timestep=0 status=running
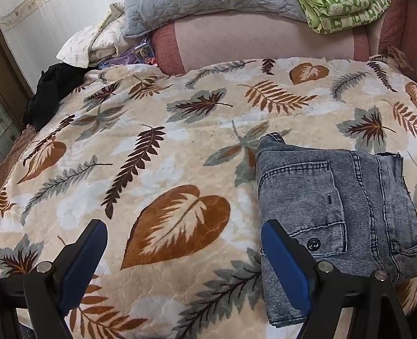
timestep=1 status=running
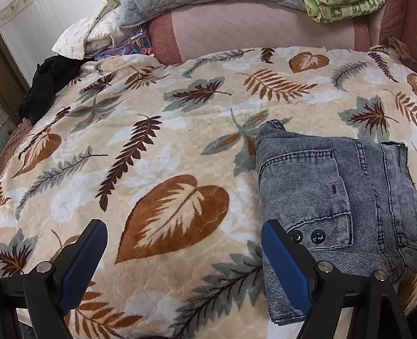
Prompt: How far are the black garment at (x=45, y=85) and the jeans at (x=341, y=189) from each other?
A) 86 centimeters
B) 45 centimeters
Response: A

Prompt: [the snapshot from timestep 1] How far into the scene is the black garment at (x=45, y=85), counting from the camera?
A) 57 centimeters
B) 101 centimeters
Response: A

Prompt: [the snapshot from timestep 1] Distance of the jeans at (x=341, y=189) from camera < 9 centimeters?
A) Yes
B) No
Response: B

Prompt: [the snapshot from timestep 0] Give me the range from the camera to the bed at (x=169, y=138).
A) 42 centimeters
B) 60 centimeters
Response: A

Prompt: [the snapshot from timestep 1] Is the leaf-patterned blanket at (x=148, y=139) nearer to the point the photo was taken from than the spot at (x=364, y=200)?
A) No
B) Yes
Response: A

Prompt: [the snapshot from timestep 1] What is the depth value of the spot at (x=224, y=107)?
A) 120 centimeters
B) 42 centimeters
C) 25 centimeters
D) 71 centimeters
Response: B

